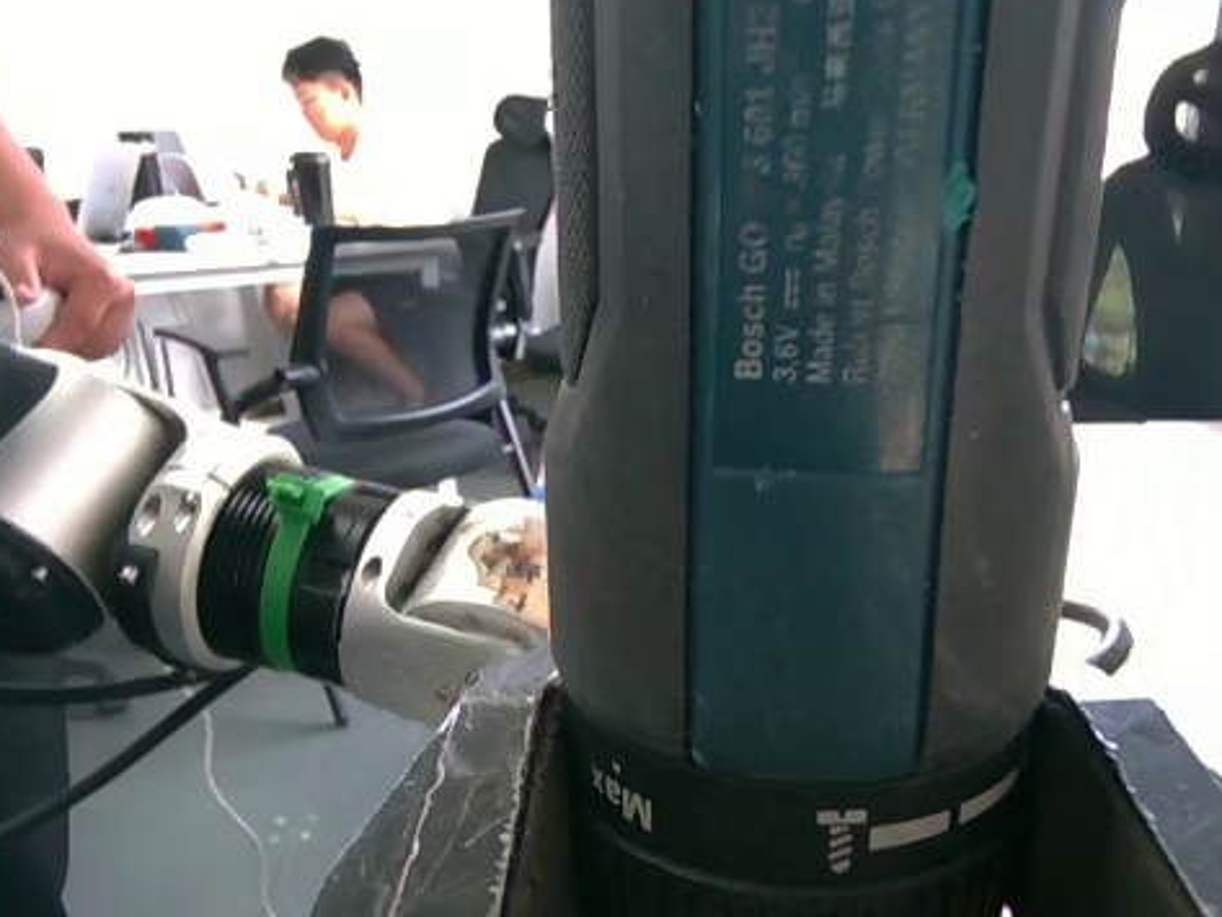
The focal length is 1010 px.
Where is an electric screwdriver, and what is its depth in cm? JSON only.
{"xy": [830, 164], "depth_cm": 5.8}
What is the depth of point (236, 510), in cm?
25.8
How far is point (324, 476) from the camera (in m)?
0.270
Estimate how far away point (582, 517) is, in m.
0.069
